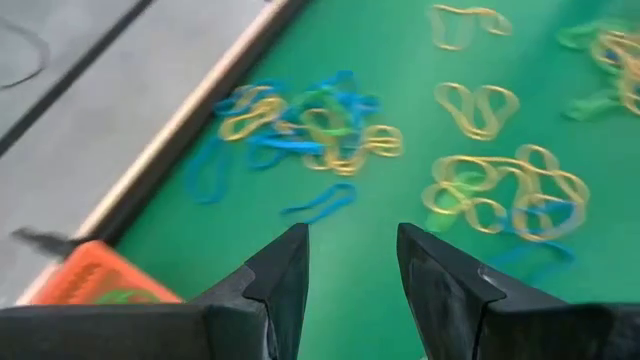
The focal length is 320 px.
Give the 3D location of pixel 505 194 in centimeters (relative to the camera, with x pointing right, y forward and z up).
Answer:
(18.3, 32.3, -1.1)

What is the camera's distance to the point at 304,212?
1.062ft

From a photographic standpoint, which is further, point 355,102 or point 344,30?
point 344,30

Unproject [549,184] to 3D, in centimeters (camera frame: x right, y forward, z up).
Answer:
(22.9, 32.5, -0.1)

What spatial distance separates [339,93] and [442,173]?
0.143m

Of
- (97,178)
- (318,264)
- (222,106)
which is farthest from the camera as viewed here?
(97,178)

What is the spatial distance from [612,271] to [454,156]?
0.173 metres

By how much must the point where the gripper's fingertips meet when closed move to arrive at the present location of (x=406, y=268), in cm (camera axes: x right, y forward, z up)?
(1.5, -1.3, -0.7)

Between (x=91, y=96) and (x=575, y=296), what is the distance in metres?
1.795

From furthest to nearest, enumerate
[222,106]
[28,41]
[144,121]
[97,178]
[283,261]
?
[28,41] > [144,121] > [97,178] > [222,106] > [283,261]

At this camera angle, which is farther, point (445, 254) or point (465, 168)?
point (465, 168)

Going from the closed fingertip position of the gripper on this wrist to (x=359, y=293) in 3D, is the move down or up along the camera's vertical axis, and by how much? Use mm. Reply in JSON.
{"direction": "down", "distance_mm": 81}

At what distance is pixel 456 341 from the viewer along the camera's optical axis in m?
0.069

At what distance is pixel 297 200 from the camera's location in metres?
0.329

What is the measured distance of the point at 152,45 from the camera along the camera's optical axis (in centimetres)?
155.0

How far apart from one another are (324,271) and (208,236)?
11.9 cm

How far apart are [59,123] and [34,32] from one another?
619 millimetres

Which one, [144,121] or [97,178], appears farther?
[144,121]

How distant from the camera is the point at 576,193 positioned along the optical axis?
12.59 inches

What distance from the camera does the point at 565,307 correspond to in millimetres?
41

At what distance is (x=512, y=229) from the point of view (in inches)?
12.14

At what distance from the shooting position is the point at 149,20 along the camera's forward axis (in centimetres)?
161.5

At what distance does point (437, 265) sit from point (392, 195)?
0.257 meters

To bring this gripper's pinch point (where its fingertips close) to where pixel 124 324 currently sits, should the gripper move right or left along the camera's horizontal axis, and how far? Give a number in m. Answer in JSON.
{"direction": "left", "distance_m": 0.032}

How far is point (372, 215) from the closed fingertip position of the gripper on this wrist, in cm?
21.5

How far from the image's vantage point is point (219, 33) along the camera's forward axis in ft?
5.104

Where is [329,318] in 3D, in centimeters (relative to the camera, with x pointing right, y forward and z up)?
(0.6, 28.5, -12.0)
